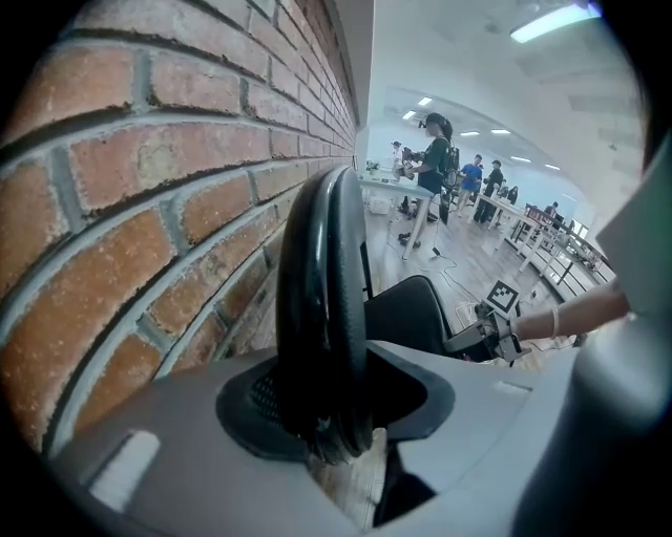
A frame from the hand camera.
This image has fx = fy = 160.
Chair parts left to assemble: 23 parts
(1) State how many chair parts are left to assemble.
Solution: 23 parts
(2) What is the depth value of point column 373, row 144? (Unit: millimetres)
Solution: About 3010 mm
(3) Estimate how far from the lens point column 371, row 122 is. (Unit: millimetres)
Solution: About 1780 mm
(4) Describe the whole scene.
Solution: A brick-patterned wall fills the left side, with a black rounded object standing upright close to the camera in the middle. On the right, an arm reaches in near a black-and-white square marker. Behind it is a bright room with white tables, ceiling lights and several people standing or working.
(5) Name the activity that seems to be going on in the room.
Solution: People working at tables
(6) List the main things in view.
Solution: Brick wall, people, tables, ceiling lights, black padded object, an arm, black-and-white marker
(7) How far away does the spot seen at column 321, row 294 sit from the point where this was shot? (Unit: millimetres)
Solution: About 78 mm
